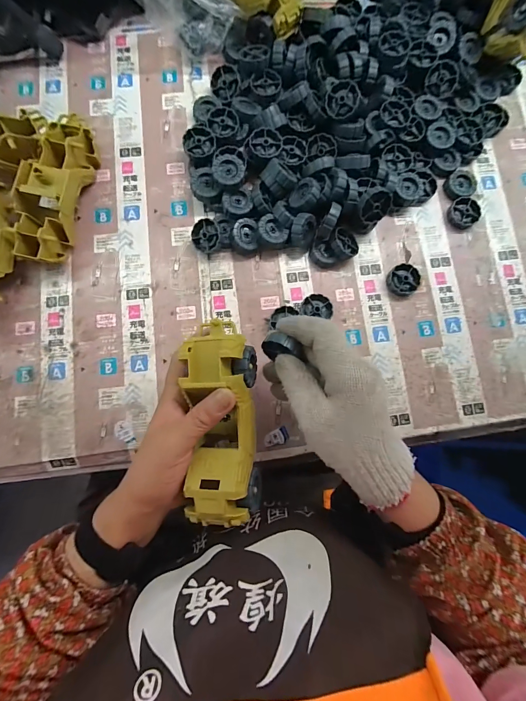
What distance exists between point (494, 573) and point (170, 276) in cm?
42.2

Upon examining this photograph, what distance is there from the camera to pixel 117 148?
404mm

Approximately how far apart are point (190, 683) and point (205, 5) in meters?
0.655

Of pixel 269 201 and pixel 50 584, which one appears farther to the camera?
pixel 269 201

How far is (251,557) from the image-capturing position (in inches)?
11.26

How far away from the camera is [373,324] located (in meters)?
0.389

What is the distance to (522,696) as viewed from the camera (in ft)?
0.706

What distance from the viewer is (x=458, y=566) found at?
0.240m

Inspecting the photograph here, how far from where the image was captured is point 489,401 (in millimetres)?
385

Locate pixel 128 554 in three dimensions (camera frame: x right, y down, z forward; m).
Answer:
(-0.120, 0.182, 0.278)

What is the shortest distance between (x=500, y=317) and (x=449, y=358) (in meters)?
0.089

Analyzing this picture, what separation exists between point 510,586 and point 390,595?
108 mm

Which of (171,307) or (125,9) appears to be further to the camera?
(125,9)

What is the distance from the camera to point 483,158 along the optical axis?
432mm

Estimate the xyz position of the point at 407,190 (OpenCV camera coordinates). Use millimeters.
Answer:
(184, -203, 395)

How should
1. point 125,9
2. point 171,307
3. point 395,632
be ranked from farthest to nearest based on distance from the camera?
point 125,9 > point 171,307 > point 395,632

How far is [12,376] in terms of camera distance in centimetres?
36.5

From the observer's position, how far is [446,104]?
1.406ft

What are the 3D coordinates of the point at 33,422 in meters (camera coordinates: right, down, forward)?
(-0.264, 0.083, 0.358)

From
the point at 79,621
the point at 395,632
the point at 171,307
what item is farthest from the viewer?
the point at 171,307

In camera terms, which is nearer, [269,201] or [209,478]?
[209,478]

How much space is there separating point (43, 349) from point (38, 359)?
0.041 feet

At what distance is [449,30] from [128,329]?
0.572m
